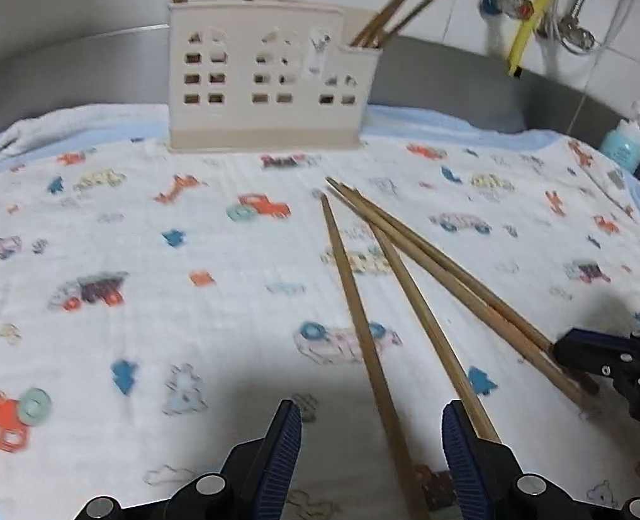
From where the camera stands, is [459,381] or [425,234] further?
[425,234]

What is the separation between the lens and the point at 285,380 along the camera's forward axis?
17.8cm

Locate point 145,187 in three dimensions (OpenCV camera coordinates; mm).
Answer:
(-145, -63, 294)

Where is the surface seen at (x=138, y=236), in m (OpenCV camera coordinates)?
(-0.125, -0.019, 0.247)

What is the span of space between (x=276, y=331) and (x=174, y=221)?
0.12 m

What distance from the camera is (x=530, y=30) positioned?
44.6 centimetres

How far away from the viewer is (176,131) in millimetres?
334

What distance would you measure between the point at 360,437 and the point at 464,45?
534 mm

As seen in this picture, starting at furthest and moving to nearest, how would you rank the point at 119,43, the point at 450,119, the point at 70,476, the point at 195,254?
1. the point at 450,119
2. the point at 119,43
3. the point at 195,254
4. the point at 70,476

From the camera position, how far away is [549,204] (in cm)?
37.3

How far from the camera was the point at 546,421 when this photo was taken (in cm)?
16.9

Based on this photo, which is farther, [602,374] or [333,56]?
[333,56]

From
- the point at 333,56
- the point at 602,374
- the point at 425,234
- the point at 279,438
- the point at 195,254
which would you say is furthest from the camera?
the point at 333,56

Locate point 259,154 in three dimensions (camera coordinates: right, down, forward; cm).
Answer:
(-5.8, -9.9, 35.2)

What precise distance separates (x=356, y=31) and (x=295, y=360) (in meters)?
0.28

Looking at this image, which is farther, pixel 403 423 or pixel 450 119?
pixel 450 119

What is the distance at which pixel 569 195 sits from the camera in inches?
15.87

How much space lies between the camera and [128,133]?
0.37m

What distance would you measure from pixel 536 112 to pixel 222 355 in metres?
0.62

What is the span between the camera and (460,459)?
3.39 inches

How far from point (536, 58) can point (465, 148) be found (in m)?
0.26

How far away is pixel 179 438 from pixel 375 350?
0.11 meters

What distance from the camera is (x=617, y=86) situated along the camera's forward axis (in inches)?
18.91
